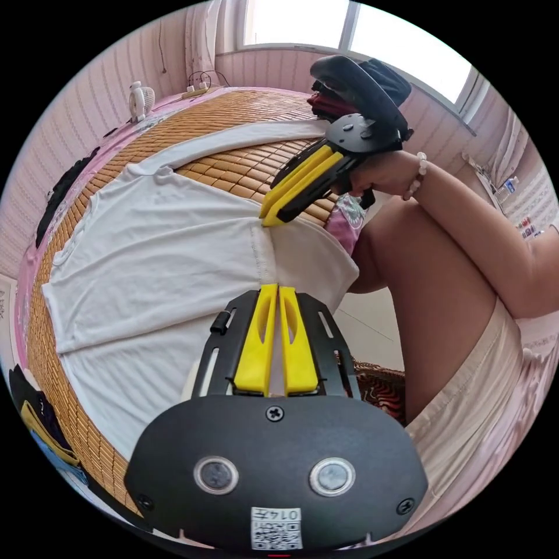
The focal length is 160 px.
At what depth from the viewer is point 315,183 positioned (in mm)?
133

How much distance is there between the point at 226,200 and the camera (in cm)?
23.3

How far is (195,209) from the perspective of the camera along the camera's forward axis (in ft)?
0.751

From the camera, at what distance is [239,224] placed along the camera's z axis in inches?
8.80

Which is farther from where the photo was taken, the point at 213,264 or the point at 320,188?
the point at 213,264

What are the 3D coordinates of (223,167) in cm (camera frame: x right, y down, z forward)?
(-11.7, -24.1, 27.3)

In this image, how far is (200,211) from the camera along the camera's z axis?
0.228m

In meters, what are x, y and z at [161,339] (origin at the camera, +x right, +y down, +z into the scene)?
(-0.156, 0.071, 0.174)

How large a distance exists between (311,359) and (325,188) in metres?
0.140

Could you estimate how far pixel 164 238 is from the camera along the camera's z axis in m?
0.213

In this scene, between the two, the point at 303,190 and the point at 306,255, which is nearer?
the point at 303,190

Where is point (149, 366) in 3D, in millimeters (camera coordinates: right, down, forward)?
(-176, 108, 161)

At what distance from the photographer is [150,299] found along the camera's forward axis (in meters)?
0.186

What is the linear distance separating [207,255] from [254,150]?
0.287 m

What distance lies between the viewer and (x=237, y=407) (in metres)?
0.046

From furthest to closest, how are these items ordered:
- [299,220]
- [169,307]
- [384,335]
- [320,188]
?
[384,335]
[299,220]
[169,307]
[320,188]

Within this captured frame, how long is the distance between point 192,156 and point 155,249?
25.1 centimetres

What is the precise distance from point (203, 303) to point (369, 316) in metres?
0.912

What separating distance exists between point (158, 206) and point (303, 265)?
0.283m

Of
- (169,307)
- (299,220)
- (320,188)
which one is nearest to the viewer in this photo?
(320,188)

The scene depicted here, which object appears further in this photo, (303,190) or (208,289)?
(208,289)

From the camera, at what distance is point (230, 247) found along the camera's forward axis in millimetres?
214

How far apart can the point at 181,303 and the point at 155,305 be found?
0.043 m
